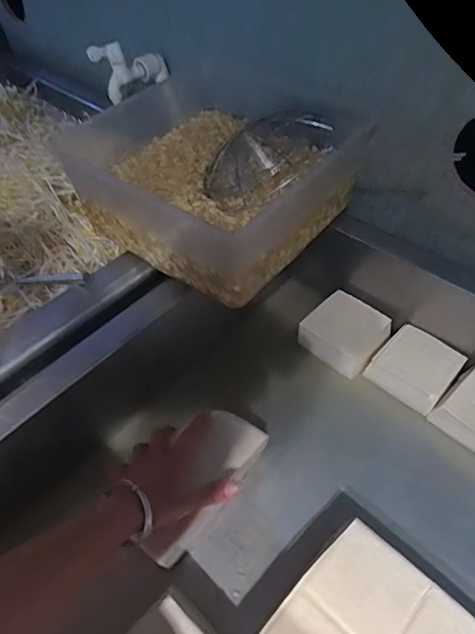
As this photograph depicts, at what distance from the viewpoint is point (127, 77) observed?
75.1cm

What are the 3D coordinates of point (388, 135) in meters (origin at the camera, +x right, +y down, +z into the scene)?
(0.191, -0.230, 0.599)

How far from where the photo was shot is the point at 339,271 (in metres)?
0.779

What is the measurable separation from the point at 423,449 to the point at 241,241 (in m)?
0.356

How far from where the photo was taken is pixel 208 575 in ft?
1.686

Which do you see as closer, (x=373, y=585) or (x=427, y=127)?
(x=373, y=585)

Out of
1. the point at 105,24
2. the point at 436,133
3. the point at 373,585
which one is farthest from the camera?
the point at 105,24

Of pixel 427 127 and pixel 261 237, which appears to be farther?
pixel 427 127

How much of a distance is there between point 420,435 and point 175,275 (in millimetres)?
375

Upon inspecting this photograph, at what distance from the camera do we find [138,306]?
593 millimetres

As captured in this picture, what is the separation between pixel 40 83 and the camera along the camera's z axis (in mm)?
952

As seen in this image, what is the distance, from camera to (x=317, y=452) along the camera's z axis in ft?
1.957

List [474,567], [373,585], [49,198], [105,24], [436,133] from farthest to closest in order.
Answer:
1. [105,24]
2. [49,198]
3. [436,133]
4. [474,567]
5. [373,585]

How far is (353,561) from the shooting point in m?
0.435

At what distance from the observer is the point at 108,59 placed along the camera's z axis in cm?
72.3

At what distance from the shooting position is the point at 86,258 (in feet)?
2.314

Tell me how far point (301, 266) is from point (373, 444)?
0.301m

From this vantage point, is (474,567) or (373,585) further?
(474,567)

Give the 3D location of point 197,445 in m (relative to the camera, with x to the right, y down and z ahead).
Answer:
(-0.043, 0.137, 0.504)

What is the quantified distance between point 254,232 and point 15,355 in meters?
0.313

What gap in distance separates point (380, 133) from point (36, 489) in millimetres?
602

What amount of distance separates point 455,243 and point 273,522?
1.420ft

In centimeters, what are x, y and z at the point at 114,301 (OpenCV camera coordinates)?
(-15.7, -2.0, 60.4)
